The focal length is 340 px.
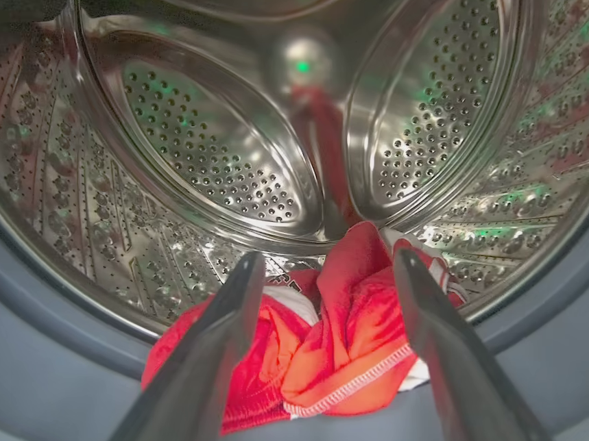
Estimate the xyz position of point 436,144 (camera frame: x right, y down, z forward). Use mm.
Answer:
(168, -90, 377)

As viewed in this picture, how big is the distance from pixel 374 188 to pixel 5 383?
1.212 feet

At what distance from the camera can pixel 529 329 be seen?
161mm

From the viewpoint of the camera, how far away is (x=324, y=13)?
12.77 inches

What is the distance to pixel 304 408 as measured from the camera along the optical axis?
183 millimetres

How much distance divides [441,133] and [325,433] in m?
0.323

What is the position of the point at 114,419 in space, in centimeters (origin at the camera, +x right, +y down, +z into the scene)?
(-8.7, 9.7, 17.1)

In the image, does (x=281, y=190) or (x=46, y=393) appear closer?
(x=46, y=393)

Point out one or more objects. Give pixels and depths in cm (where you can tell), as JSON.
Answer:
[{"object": "red clothes", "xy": [354, 337], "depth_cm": 19.6}, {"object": "steel drum", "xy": [197, 145]}]

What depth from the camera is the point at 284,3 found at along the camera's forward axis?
12.72 inches

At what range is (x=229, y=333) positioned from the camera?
0.082 metres

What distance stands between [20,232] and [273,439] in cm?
17.3

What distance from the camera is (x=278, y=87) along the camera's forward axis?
0.377m

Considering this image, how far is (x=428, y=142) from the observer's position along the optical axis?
0.380 meters

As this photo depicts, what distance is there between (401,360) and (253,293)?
4.97 inches

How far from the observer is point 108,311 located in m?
0.208

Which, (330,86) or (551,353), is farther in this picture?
(330,86)

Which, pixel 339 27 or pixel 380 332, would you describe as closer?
pixel 380 332
